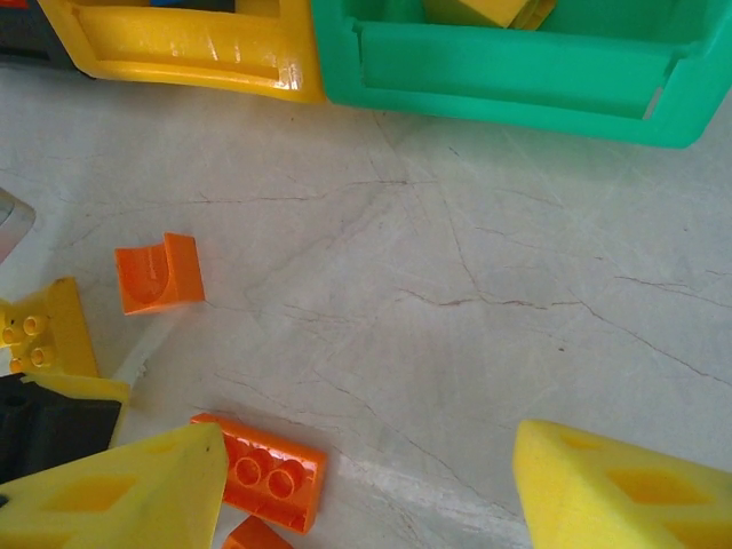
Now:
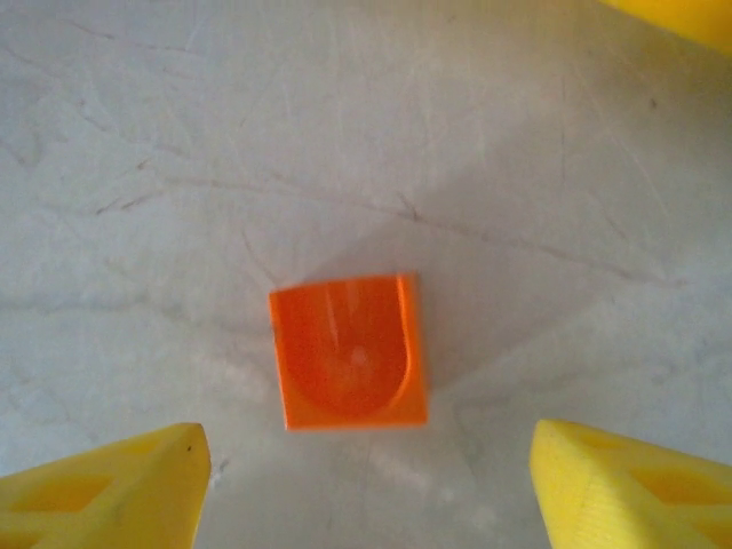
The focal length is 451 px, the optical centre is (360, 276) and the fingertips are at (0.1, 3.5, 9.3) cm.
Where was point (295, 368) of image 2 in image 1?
[127, 285]
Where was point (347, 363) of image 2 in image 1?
[148, 279]
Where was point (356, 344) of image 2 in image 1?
[152, 270]
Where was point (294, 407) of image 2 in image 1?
[127, 304]
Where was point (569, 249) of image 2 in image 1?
[274, 195]
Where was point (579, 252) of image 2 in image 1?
[278, 195]
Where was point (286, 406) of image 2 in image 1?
[124, 304]
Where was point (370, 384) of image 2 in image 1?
[156, 287]
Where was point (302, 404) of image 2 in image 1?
[131, 301]
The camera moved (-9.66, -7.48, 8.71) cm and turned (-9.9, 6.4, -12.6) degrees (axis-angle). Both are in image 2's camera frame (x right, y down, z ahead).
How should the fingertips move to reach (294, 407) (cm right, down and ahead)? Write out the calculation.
Match in image 1: (127, 304)
Lens distortion: small
Without the rotation = (127, 304) rotated by (9.9, -6.4, 12.6) degrees = (64, 164)
Disparity in y = 164 - 407 = -243 px
Pixels from centre = 164 - 276 = -112 px
Depth = (focal length · move down - pixels from centre · move ahead) / disparity = (451 · (-7.48) - (-112) · 8.71) / (-243) = (-3373.48 - (-975.52)) / (-243) = -2397.96 / (-243) = 9.9 cm
Right of the camera = (x - centre x) · depth / focal length = (294 - 360) · 9.9 / 451 = -1.4 cm
Down from the camera = (y - centre y) · depth / focal length = (407 - 276) · 9.9 / 451 = 2.9 cm
Offset = (right, down, depth) - fingertips = (-1.4, 2.9, 9.9) - (0.1, 3.5, 9.3) = (-1.5, -0.6, 0.6) cm
Between the fingers? maybe
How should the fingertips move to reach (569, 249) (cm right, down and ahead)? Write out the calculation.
Match in image 1: (274, 195)
Lens distortion: small
Without the rotation = (274, 195) rotated by (9.9, -6.4, 12.6) degrees = (245, 84)
Disparity in x = 245 - 569 = -324 px
Pixels from centre = 245 - 360 = -115 px
Depth = (focal length · move right - pixels from centre · move ahead) / disparity = (451 · (-9.66) - (-115) · 8.71) / (-324) = (-4356.66 - (-1001.65)) / (-324) = -3355.01 / (-324) = 10.4 cm
Right of the camera = (x - centre x) · depth / focal length = (569 - 360) · 10.4 / 451 = 4.8 cm
Down from the camera = (y - centre y) · depth / focal length = (249 - 276) · 10.4 / 451 = -0.6 cm
Offset = (right, down, depth) - fingertips = (4.8, -0.6, 10.4) - (0.1, 3.5, 9.3) = (4.7, -4.1, 1.1) cm
Between the fingers? no
